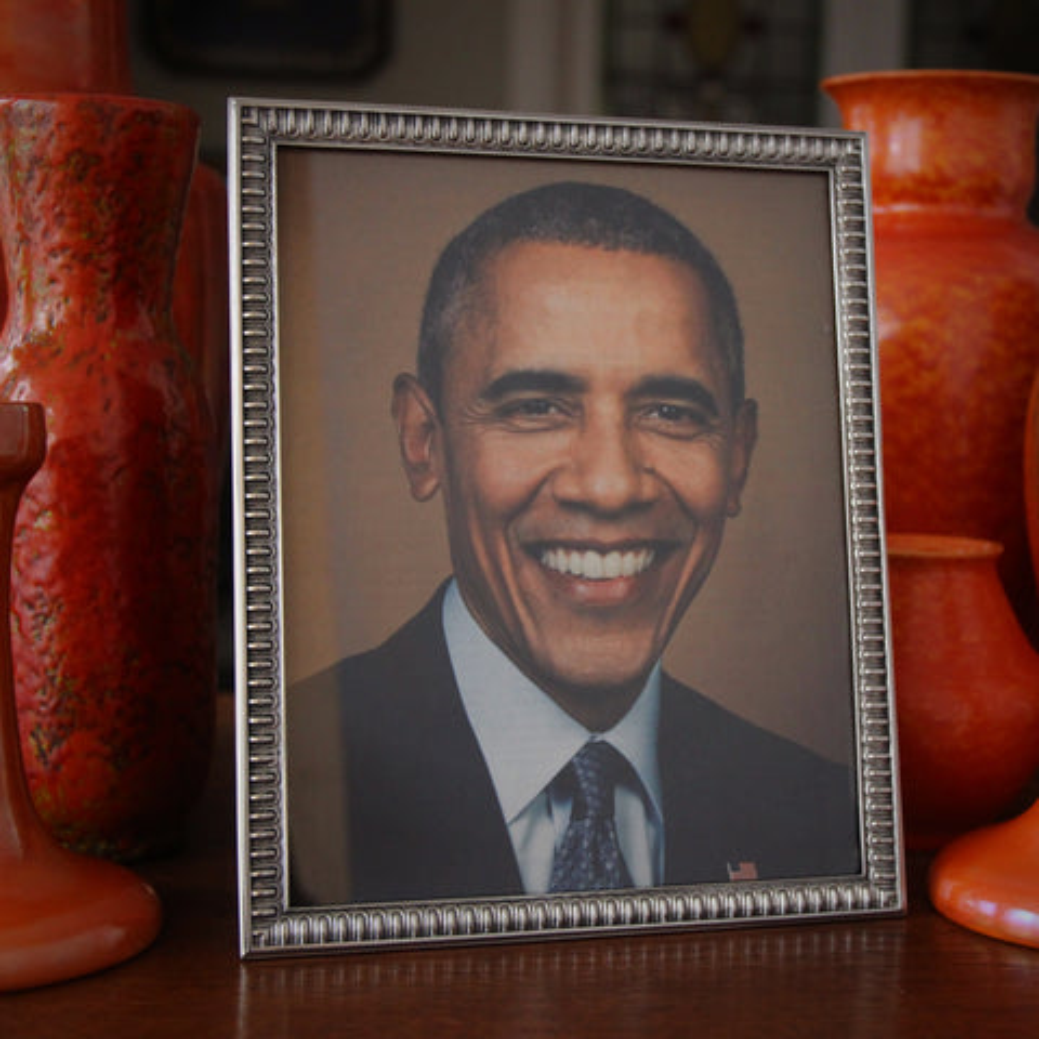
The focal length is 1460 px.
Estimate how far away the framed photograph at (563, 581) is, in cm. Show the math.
Endpoints: (563, 117), (563, 937)
True span ≈ 26.5 cm
Apparent span = 937 − 117 = 820 px
Distance from the camera = focal length × true span ÷ apparent span = 1460 × 26.5 ÷ 820 = 47.2 cm
